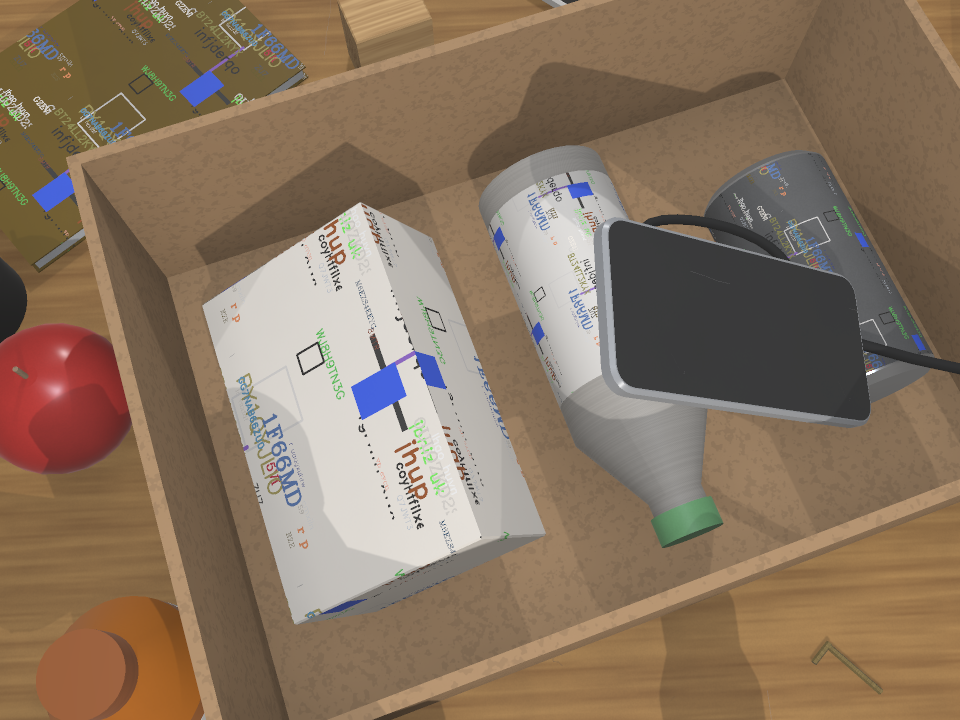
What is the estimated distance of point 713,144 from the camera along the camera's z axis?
0.546 metres

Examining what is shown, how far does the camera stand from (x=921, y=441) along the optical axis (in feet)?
1.598

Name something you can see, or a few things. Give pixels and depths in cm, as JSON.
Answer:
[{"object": "phone", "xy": [726, 328], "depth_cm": 38.1}, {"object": "hex key", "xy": [847, 663], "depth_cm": 45.2}]

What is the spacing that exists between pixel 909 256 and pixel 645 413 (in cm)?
18.3

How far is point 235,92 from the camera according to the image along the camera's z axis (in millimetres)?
553

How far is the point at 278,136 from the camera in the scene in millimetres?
442

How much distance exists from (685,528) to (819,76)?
267 mm

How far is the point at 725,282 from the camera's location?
1.272 ft

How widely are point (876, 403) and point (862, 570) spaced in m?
0.086

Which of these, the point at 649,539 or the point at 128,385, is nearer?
the point at 128,385

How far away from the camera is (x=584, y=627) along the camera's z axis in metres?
0.345

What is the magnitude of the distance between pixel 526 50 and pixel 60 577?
1.112 feet

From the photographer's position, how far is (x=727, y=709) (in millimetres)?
448

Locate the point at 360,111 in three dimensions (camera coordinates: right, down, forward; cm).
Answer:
(-5.5, -11.5, 44.7)

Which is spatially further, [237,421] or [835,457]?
[835,457]

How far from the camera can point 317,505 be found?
41.0 centimetres

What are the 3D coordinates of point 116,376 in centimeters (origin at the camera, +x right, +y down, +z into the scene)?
(-17.2, 0.8, 45.5)

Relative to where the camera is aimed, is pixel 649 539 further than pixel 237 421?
Yes
